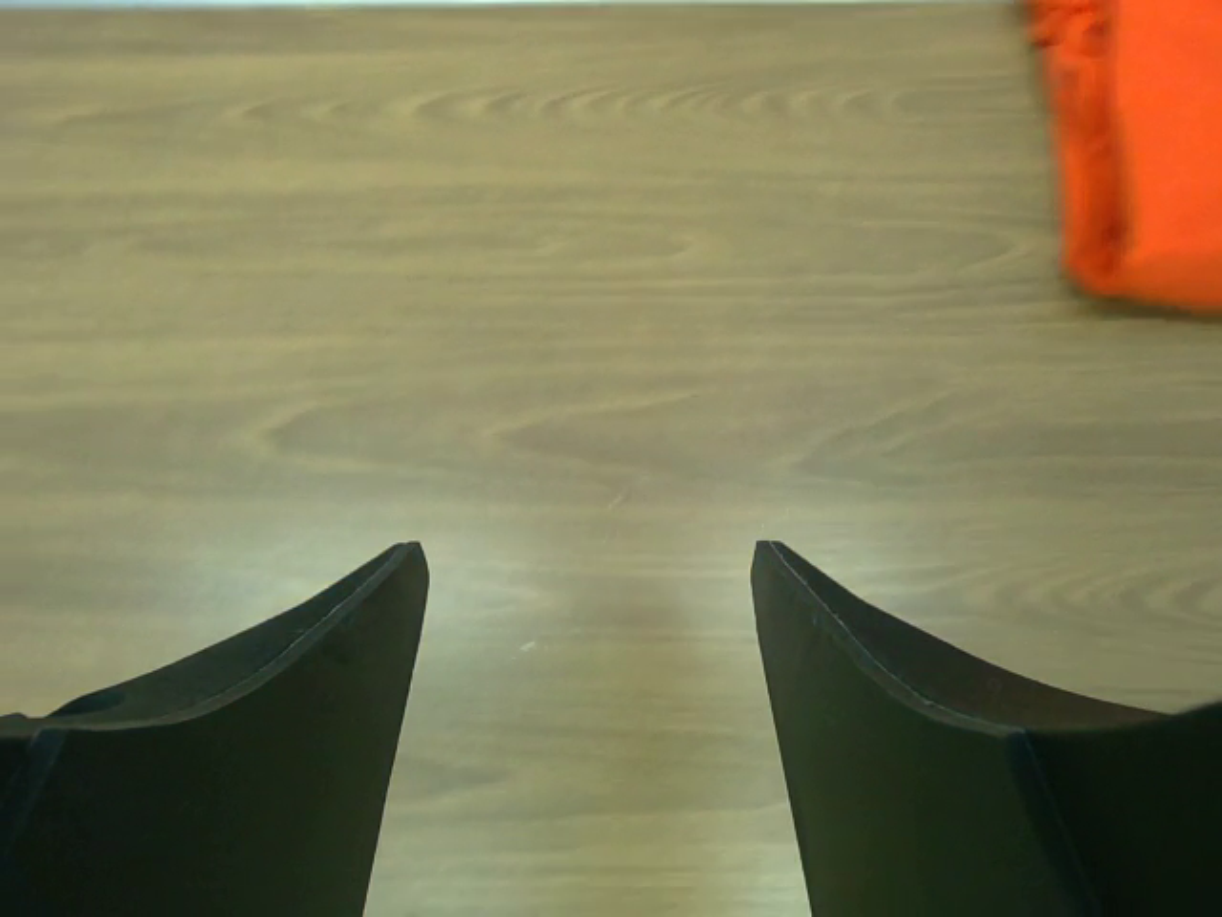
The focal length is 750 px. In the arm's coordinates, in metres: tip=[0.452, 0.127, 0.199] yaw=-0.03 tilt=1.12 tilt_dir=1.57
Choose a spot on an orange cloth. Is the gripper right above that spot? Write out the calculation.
Orange cloth: pixel (1135, 65)
Spot straight below the gripper: (629, 610)
Gap right in the image: about 0.232 m
Gap up in the image: about 0.232 m
Image right, in the arm's axes = (cos(yaw), sin(yaw)) = (cos(-0.03), sin(-0.03)) = (1.000, -0.030)
Image up, in the arm's axes = (-sin(yaw), cos(yaw)) = (0.030, 1.000)
Move = gap right * image right + gap up * image up = 0.232 * (1.000, -0.030) + 0.232 * (0.030, 1.000) = (0.239, 0.225) m
New position = tip + move = (0.452, 0.127) + (0.239, 0.225) = (0.691, 0.352) m
Length of the move = sqrt(0.239^2 + 0.225^2) = 0.328 m
Lined up (within 0.02 m)? 0.328 >= 0.02, so no
